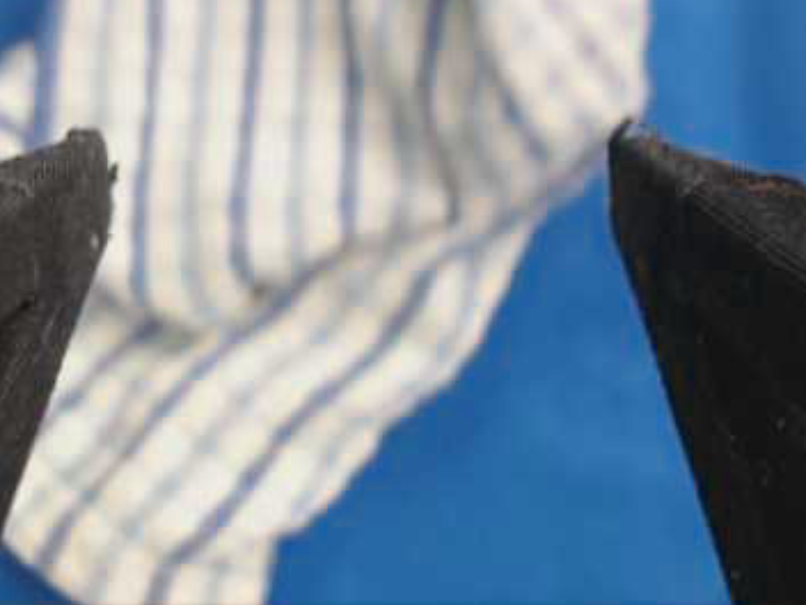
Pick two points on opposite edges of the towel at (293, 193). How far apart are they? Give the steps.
Physical size ≈ 14.9 cm
Opposite edges: (51, 1), (480, 341)
Size in pixels = √((480 - 51)² + (341 - 1)²) = 547 px
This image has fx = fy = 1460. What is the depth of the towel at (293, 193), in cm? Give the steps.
Depth = focal length × physical size / size in pixels = 1460 × 14.9 / 547 = 39.8 cm
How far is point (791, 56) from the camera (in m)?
0.425
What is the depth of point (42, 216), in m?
0.142
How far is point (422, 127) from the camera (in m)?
0.371
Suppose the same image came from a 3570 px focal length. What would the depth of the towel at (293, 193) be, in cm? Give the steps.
Depth = focal length × physical size / size in pixels = 3570 × 14.9 / 547 = 97.2 cm
